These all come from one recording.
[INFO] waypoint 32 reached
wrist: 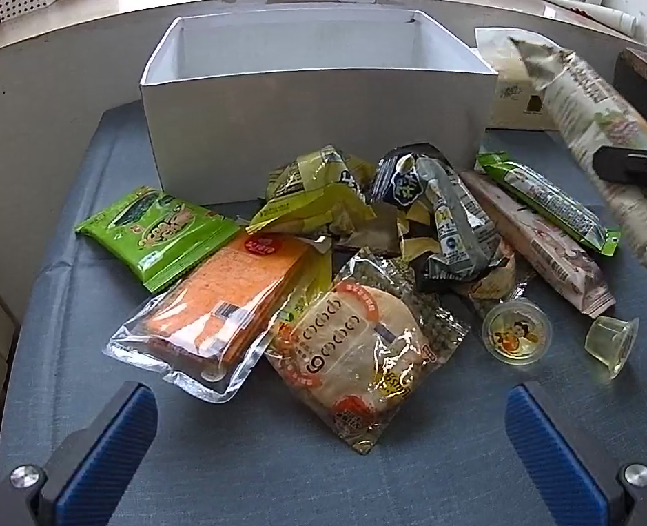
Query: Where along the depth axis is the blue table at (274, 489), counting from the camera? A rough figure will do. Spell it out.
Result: twenty-one centimetres
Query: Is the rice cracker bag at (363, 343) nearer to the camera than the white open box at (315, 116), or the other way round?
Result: the rice cracker bag
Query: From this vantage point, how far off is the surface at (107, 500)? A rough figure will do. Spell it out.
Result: eight centimetres
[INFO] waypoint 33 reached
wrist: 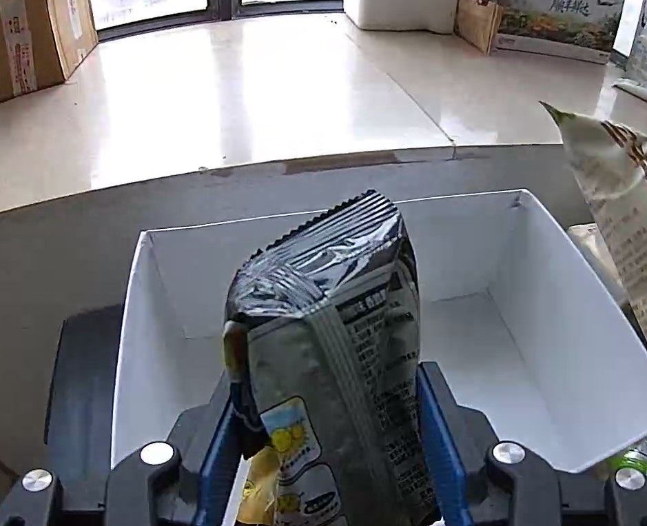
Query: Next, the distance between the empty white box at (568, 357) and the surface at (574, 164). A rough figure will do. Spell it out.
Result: nineteen centimetres
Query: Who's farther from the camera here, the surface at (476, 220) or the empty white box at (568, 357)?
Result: the surface at (476, 220)
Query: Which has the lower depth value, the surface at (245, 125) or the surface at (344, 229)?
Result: the surface at (344, 229)
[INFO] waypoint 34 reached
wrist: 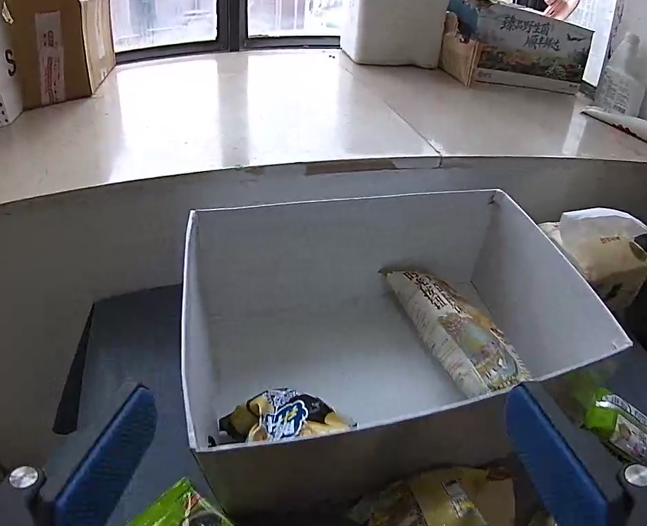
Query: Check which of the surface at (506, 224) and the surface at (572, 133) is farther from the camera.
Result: the surface at (572, 133)
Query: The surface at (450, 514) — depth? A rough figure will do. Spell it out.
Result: twenty centimetres
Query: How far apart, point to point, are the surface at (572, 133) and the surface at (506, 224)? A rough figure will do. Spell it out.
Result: thirty centimetres
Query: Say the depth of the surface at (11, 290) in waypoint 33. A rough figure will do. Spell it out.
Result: thirty-two centimetres
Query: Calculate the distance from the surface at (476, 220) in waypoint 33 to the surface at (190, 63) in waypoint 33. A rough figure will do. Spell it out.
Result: forty-one centimetres
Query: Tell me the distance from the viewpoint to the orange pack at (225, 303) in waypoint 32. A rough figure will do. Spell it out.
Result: twenty-four centimetres
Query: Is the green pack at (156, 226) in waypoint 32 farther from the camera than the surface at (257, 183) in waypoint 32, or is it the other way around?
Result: the surface at (257, 183) in waypoint 32
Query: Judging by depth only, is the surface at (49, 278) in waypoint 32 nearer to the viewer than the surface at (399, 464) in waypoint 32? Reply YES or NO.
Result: NO
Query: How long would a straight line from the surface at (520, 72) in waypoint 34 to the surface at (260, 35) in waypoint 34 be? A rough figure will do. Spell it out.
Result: fifty-three centimetres
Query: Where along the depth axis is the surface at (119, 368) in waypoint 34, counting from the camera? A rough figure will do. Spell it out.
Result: thirty-five centimetres
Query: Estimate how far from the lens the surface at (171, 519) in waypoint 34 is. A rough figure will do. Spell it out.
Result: twenty-three centimetres
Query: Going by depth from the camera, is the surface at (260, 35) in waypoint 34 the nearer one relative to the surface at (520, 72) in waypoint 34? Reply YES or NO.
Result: NO
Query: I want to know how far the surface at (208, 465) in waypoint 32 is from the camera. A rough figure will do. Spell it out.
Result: twenty-one centimetres
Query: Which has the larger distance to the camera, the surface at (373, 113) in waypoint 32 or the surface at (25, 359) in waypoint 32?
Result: the surface at (373, 113) in waypoint 32
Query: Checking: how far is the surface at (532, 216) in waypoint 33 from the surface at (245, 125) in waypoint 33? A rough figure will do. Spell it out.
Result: twenty-five centimetres
